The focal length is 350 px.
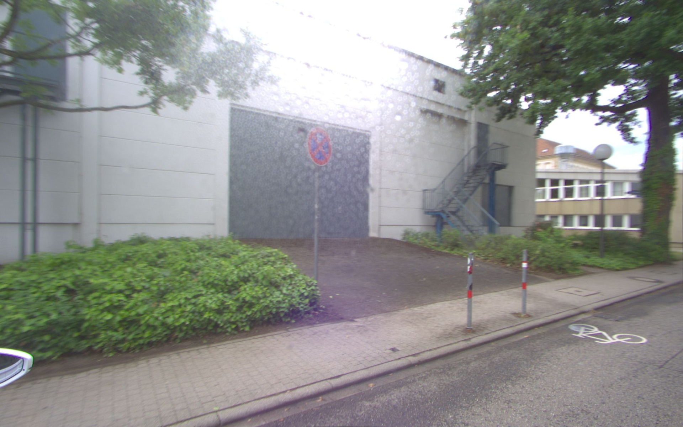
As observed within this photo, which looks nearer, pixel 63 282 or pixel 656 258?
pixel 63 282

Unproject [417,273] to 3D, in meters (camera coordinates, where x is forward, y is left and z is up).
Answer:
(8.42, -1.81, -1.23)

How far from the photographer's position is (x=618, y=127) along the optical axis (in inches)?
666

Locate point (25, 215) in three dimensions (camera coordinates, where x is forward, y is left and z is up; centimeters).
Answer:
(849, 770, 12)

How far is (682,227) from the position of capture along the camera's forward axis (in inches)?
998

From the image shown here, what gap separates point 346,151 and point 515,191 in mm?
11744

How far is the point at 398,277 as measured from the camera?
25.8 feet

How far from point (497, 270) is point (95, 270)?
29.3 feet

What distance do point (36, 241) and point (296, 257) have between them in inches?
233

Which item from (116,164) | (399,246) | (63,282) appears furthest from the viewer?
(399,246)

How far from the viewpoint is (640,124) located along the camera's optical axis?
17.0 meters

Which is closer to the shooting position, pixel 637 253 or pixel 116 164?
pixel 116 164

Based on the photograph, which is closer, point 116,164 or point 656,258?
point 116,164

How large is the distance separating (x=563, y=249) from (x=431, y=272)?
4605 mm

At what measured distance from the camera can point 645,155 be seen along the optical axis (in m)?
13.2

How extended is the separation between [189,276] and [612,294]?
8314mm

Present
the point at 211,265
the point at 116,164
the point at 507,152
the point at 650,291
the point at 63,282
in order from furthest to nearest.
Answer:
the point at 507,152, the point at 116,164, the point at 650,291, the point at 211,265, the point at 63,282

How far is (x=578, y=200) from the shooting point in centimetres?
3098

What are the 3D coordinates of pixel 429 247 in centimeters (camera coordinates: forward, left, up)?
(1280, -320, -95)

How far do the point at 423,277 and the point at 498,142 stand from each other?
1420 centimetres

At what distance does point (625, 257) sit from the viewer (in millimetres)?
11921

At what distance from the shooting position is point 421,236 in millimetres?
13737

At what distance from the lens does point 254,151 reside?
1181 centimetres
